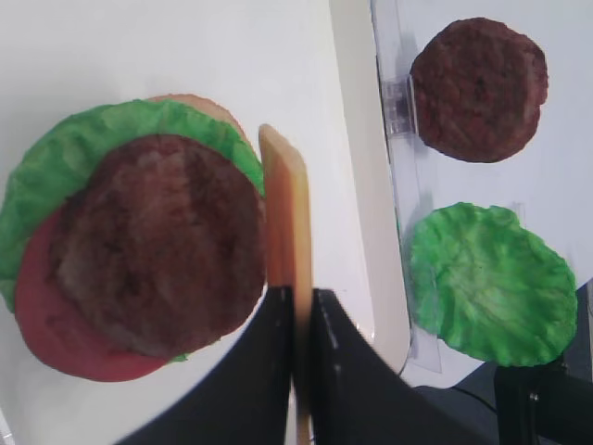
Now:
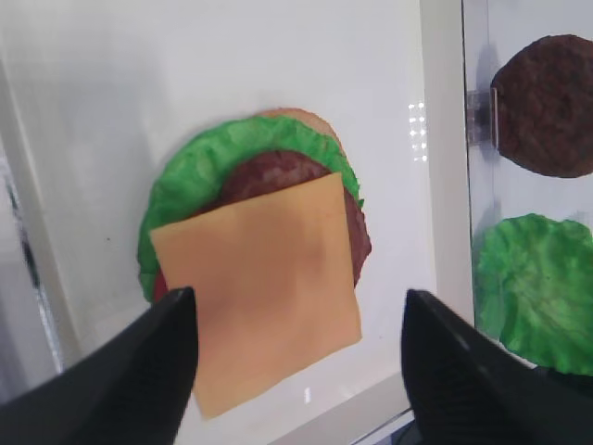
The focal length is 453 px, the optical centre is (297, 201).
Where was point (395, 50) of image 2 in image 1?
[304, 37]
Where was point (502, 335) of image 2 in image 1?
[442, 331]
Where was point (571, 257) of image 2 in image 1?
[500, 243]
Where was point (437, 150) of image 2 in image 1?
[358, 140]
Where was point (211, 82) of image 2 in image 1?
[88, 66]
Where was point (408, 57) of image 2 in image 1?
[319, 45]
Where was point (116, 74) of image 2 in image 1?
out of view
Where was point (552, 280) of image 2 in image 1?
[485, 269]
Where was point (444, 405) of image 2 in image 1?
on the gripper
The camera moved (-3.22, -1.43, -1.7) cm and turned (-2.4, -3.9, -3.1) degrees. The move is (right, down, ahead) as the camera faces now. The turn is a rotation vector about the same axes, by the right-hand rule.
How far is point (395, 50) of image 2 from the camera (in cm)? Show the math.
Match in image 1: (304, 37)
Lens distortion: small
With the camera's turn undone = (304, 37) rotated by (2.4, 3.9, 3.1) degrees = (345, 16)
Disparity in x = 345 - 395 = -50 px
Pixels from centre = 345 - 297 = 48 px
Depth = (focal length * move right - pixels from centre * move ahead) / disparity = (453 * (-3.22) - 48 * (-1.7)) / (-50) = (-1458.66 - (-81.6)) / (-50) = -1377.06 / (-50) = 27.5 cm
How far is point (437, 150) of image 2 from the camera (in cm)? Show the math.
Match in image 1: (358, 140)
Lens distortion: small
With the camera's turn undone = (358, 140) rotated by (2.4, 3.9, 3.1) degrees = (394, 124)
Disparity in x = 394 - 437 = -43 px
Pixels from centre = 394 - 297 = 97 px
Depth = (focal length * move right - pixels from centre * move ahead) / disparity = (453 * (-3.22) - 97 * (-1.7)) / (-43) = (-1458.66 - (-164.9)) / (-43) = -1293.76 / (-43) = 30.1 cm
